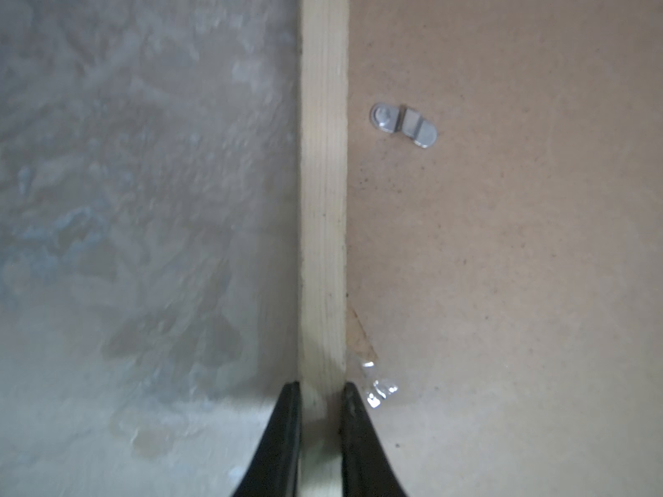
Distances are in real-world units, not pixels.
How far is the spot at pixel [596, 260] from the spot at pixel [327, 368]? Round it.
about 5 inches
Estimate how far from the lens the spot at pixel [125, 377] is. Round it.
about 4 inches
How far back from the lens is the spot at pixel [423, 66]? Round it.
about 4 inches
How far does the spot at pixel [327, 368] lie from the point of view of this shot? Round it.
about 3 inches
What depth would a depth sensor at the camera report for the spot at pixel [163, 427]? Round it.
about 4 inches
What distance is there between the spot at pixel [163, 427] and the spot at pixel [586, 31]? Round it.
about 8 inches
camera to the spot at pixel [629, 126] distance pls
Round it.
about 4 inches
What depth does the camera see the spot at pixel [586, 31] at? Round it.
about 4 inches
